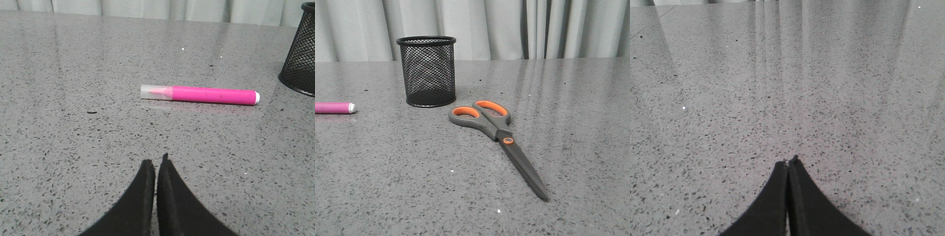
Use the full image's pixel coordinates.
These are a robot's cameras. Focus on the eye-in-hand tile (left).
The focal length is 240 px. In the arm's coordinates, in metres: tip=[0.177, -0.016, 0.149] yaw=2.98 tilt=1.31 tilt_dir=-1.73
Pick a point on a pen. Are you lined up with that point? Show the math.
Pen: pixel (199, 93)
Where the gripper would land if lowered straight down: (154, 231)
Offset right in the picture ≈ 0.048 m
Offset up in the picture ≈ 0.148 m
Picture right, in the arm's axes = (cos(yaw), sin(yaw)) = (cos(2.98), sin(2.98)) = (-0.987, 0.161)
Picture up, in the arm's axes = (-sin(yaw), cos(yaw)) = (-0.161, -0.987)
Move = offset right × picture right + offset up × picture up = 0.048 × (-0.987, 0.161) + 0.148 × (-0.161, -0.987) = (-0.071, -0.138) m
Target = tip + move = (0.177, -0.016) + (-0.071, -0.138) = (0.106, -0.154) m
Length of the move = √((-0.071)² + (-0.138)²) = 0.155 m
Lined up (within 0.02 m)? 0.155 ≥ 0.02, so no
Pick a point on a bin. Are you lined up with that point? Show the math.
Bin: pixel (299, 54)
Where the gripper would land if lowered straight down: (154, 231)
Offset right in the picture ≈ 0.172 m
Offset up in the picture ≈ 0.200 m
Picture right, in the arm's axes = (cos(yaw), sin(yaw)) = (cos(2.98), sin(2.98)) = (-0.987, 0.161)
Picture up, in the arm's axes = (-sin(yaw), cos(yaw)) = (-0.161, -0.987)
Move = offset right × picture right + offset up × picture up = 0.172 × (-0.987, 0.161) + 0.200 × (-0.161, -0.987) = (-0.202, -0.170) m
Target = tip + move = (0.177, -0.016) + (-0.202, -0.170) = (-0.025, -0.186) m
Length of the move = √((-0.202)² + (-0.170)²) = 0.264 m
Lined up (within 0.02 m)? 0.264 ≥ 0.02, so no
